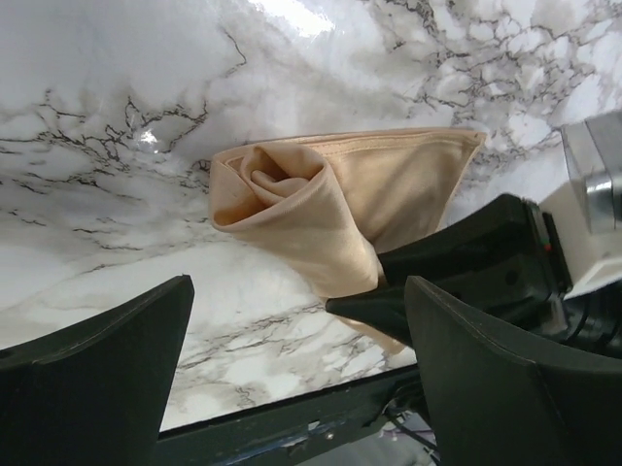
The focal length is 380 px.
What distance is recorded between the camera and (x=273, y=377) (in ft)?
1.013

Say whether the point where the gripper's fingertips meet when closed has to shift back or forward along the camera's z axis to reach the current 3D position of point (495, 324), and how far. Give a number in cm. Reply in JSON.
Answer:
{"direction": "back", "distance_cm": 5.5}

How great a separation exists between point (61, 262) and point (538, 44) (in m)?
0.307

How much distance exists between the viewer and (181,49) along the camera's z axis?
13.9 cm

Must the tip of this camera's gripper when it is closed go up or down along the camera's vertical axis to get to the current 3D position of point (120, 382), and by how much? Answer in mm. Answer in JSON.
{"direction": "down", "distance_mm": 18}

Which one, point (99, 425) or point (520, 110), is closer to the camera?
point (99, 425)

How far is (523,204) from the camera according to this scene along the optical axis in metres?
0.207

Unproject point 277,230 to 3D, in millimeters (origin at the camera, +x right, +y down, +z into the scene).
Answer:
(-14, -3, 149)

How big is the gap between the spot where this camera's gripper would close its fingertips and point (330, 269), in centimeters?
4.7

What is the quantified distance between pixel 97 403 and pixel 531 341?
0.323 ft

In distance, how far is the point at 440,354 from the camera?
0.110m

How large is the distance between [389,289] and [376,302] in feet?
0.036

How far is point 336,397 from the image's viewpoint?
403 mm

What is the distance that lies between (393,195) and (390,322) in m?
0.083

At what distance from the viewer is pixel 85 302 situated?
0.176 m

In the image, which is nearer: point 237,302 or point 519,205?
point 519,205

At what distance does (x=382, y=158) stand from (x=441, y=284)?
3.23 inches

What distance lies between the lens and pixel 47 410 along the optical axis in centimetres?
7.0

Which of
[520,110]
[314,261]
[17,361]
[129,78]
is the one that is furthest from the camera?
[520,110]

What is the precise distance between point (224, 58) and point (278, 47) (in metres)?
0.024

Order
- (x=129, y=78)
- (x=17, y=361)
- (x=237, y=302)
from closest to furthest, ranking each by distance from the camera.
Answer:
(x=17, y=361)
(x=129, y=78)
(x=237, y=302)

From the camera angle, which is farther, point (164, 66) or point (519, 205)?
point (519, 205)

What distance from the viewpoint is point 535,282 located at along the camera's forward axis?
0.589ft

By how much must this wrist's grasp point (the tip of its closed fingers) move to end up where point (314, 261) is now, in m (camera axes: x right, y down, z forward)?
(0.007, -0.007, 0.034)

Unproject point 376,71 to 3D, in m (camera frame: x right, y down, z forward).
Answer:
(0.032, -0.084, 0.192)

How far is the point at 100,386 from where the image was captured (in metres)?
0.086

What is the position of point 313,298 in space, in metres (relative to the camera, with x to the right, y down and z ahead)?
(0.000, 0.044, 0.276)
